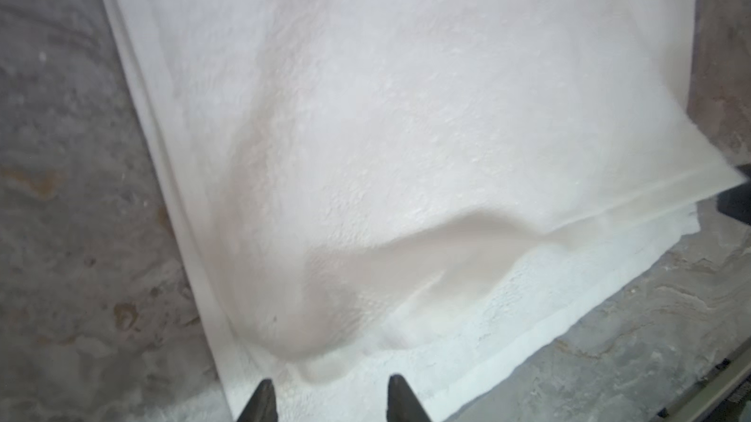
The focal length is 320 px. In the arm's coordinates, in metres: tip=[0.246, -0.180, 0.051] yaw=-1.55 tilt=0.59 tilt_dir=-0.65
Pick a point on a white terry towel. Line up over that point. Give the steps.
White terry towel: at (430, 152)
Going straight down, the gripper lands at: (293, 347)
Error right in the image ≈ 0.054 m
Error up in the image ≈ 0.074 m
Image right, in the arm's axes = (cos(yaw), sin(yaw)) = (cos(-1.55), sin(-1.55)) = (0.021, -1.000)
Image up, in the arm's axes = (-sin(yaw), cos(yaw)) = (1.000, 0.021)
Move = error right × image right + error up × image up = 0.054 × (0.021, -1.000) + 0.074 × (1.000, 0.021) = (0.075, -0.052) m
Target = tip + move = (0.246, -0.180) + (0.075, -0.052) = (0.321, -0.232) m
Distance to move = √(0.075² + (-0.052)²) = 0.091 m
Already lined up (within 0.02 m)? 0.091 ≥ 0.02, so no
